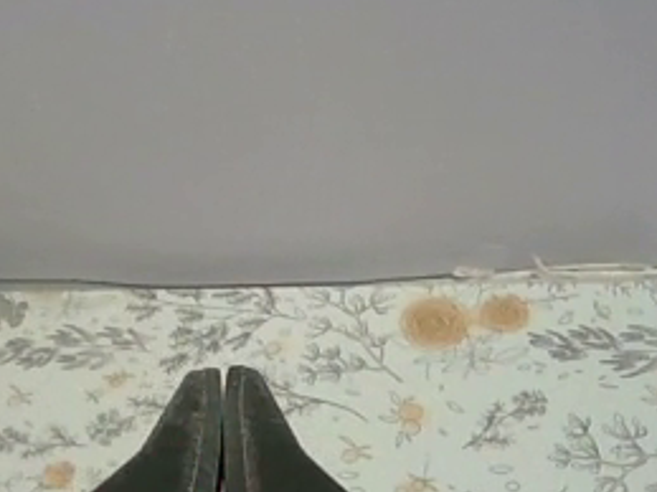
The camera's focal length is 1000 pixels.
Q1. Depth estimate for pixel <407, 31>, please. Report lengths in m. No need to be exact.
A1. 0.52m

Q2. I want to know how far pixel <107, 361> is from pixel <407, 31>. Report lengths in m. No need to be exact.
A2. 0.27m

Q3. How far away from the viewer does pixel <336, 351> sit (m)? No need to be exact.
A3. 0.59m

